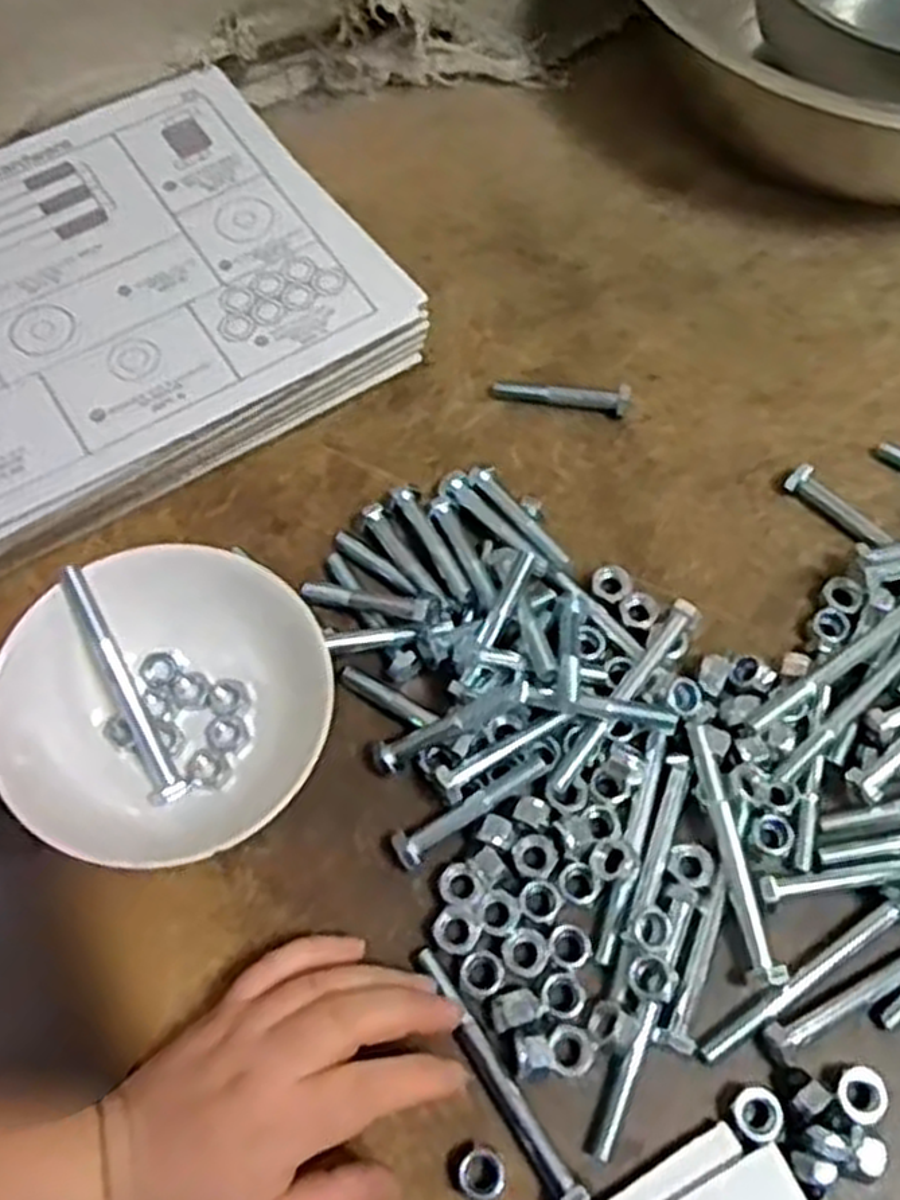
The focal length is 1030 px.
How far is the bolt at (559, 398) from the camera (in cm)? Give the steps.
Opposite edges: (492, 396), (630, 404)
Actual span ~ 7.3 cm
Apparent span = sqrt((630 - 492)**2 + (404 - 396)**2) = 138 px
Depth = focal length * actual span / apparent span = 1030 * 7.3 / 138 = 54.5 cm
